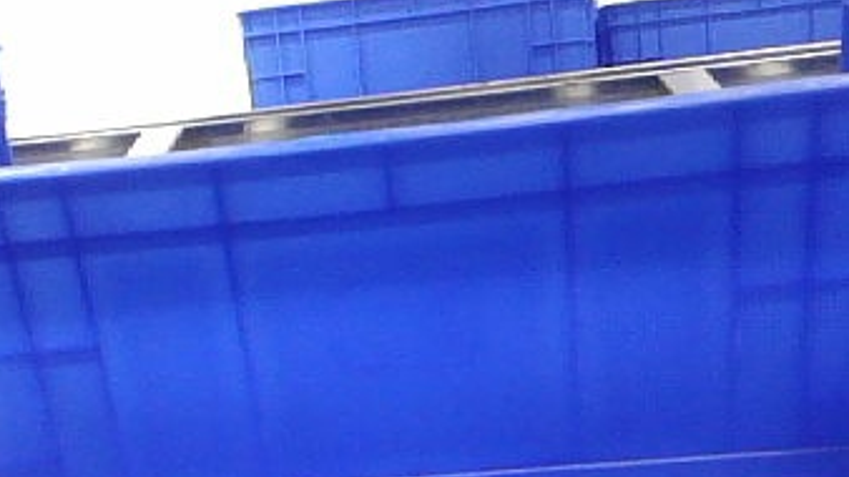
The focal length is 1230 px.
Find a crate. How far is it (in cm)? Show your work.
Pixel: (513, 26)
Endpoints: (246, 61), (592, 17)
Span in the image = sqrt((592 - 246)^2 + (61 - 17)^2) = 349 px
True span: about 39.5 cm
Distance from the camera = focal length * true span / span in the image = 1230 * 39.5 / 349 = 139.2 cm
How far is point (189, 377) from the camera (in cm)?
52.7
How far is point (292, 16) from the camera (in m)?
1.411
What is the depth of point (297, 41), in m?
1.419
